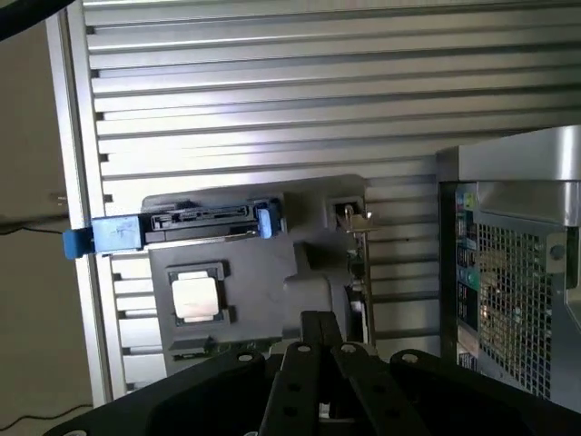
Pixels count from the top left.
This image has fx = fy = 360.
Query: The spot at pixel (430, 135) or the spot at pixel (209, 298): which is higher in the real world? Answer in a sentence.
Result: Of the spot at pixel (430, 135) and the spot at pixel (209, 298), the spot at pixel (209, 298) is higher.
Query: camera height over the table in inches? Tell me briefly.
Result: The lens's height over the table is 14 in.
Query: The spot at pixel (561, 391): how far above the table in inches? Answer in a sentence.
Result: Relative to the table, the height of the spot at pixel (561, 391) is 6 in.
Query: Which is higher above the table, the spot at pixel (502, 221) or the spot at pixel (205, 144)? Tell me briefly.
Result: The one that's higher is the spot at pixel (502, 221).
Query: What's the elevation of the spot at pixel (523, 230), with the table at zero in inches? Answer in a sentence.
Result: Relative to the table, the height of the spot at pixel (523, 230) is 5 in.
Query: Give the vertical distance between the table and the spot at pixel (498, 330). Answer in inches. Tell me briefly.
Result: The spot at pixel (498, 330) is 3 in above the table.
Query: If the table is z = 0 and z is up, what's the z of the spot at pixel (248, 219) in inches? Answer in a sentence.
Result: Relative to the table, the height of the spot at pixel (248, 219) is 6 in.
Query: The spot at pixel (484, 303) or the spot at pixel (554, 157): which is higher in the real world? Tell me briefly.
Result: The one that's higher is the spot at pixel (554, 157).
